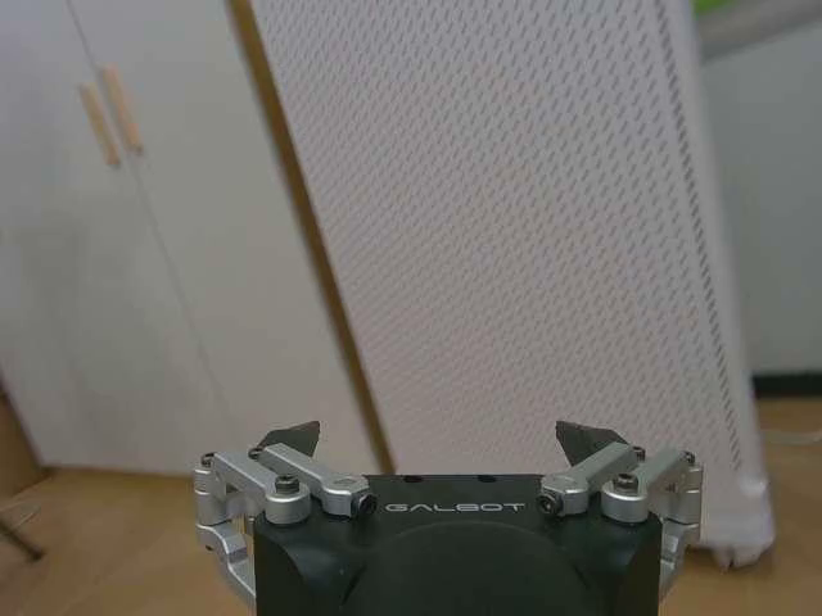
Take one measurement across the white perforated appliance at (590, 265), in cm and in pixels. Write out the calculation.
Physical size ~ 50.8 cm
Endpoints: (344, 305), (723, 244)
Apparent size = sqrt((723 - 344)**2 + (305 - 244)**2) = 384 px
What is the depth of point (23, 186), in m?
1.10
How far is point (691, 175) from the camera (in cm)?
51.2
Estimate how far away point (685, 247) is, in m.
0.53
